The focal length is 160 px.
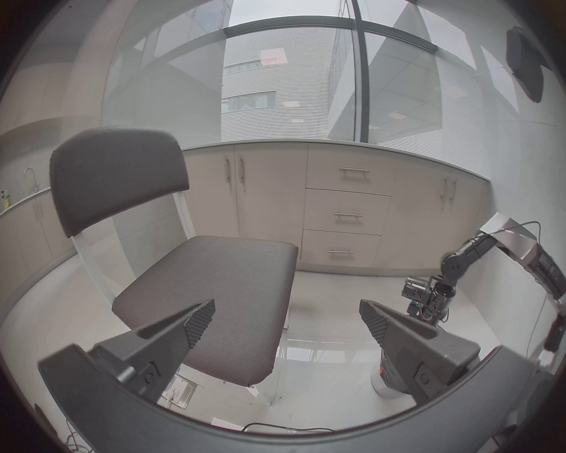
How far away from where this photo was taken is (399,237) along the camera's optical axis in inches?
30.04

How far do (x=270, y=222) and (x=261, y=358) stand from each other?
0.723m

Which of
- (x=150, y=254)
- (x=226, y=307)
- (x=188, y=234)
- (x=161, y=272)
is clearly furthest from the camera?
(x=150, y=254)

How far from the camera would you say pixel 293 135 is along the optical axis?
1133mm

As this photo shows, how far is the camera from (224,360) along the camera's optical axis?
15.7 cm

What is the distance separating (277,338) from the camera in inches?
8.03

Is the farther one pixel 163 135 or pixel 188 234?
pixel 188 234

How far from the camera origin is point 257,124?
1139 mm

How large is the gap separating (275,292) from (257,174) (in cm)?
63.1

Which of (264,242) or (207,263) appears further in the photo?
(264,242)

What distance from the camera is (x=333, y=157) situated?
0.673m

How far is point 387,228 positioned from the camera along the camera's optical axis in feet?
2.484

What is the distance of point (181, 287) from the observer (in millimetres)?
274

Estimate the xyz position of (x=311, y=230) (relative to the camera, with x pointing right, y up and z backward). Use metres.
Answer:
(0.154, -0.023, -0.839)

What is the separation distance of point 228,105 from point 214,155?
76.3cm

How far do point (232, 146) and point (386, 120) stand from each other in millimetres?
1155

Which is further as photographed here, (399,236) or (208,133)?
(208,133)

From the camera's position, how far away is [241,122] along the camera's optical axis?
3.765 feet

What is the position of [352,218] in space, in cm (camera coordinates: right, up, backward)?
(36.2, 4.1, -77.3)

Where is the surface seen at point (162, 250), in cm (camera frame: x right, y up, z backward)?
(-71.9, -14.1, -77.8)

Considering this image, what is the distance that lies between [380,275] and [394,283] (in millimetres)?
112

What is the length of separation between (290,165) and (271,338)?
2.297 ft

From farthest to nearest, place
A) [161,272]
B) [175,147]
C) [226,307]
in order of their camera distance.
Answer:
[175,147], [161,272], [226,307]
